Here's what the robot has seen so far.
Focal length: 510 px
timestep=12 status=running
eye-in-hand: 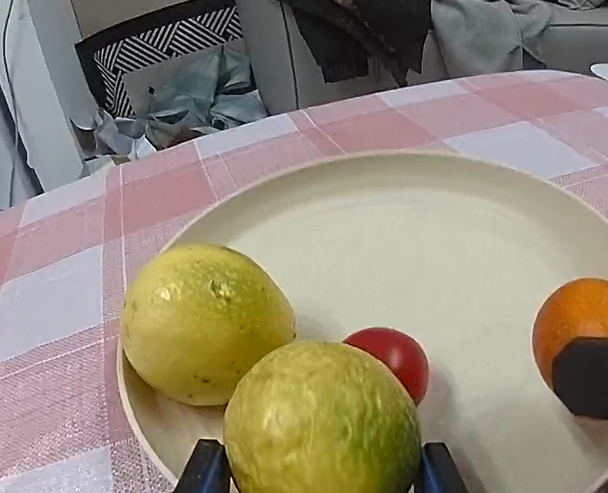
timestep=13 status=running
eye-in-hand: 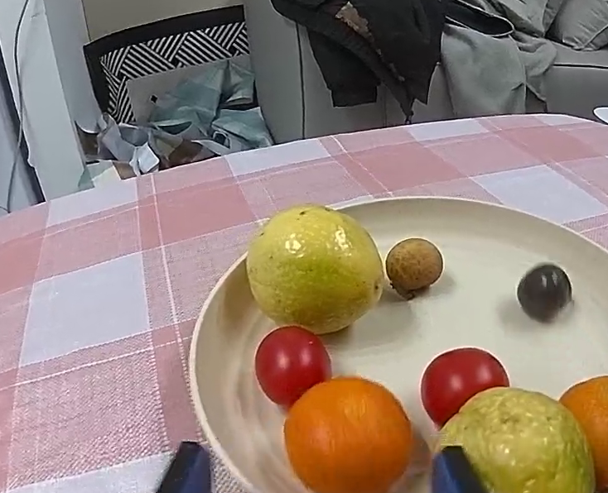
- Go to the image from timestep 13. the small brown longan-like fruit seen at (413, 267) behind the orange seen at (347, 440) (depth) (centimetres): 9
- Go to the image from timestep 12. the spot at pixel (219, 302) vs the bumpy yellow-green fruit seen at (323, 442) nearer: bumpy yellow-green fruit seen at (323, 442)
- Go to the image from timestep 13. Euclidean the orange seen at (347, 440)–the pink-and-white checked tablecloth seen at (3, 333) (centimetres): 21
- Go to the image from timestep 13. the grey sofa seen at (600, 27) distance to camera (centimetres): 129
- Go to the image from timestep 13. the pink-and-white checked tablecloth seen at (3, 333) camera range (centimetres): 24
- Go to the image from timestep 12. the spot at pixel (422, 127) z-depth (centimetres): 35
